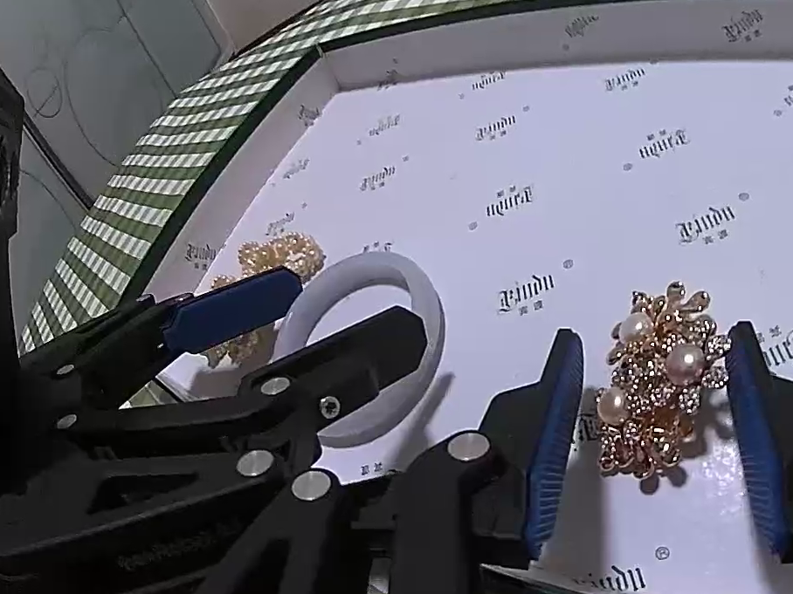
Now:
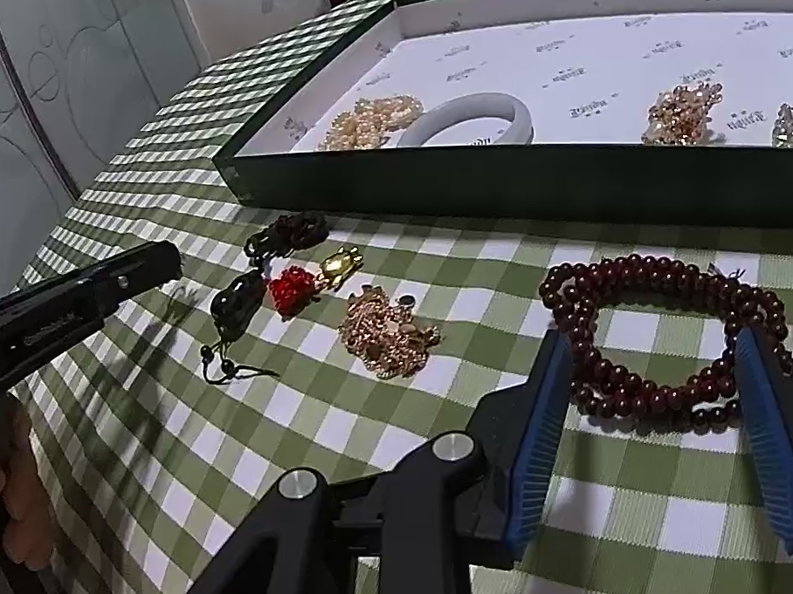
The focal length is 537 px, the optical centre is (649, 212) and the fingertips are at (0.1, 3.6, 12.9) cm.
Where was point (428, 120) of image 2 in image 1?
[314, 292]
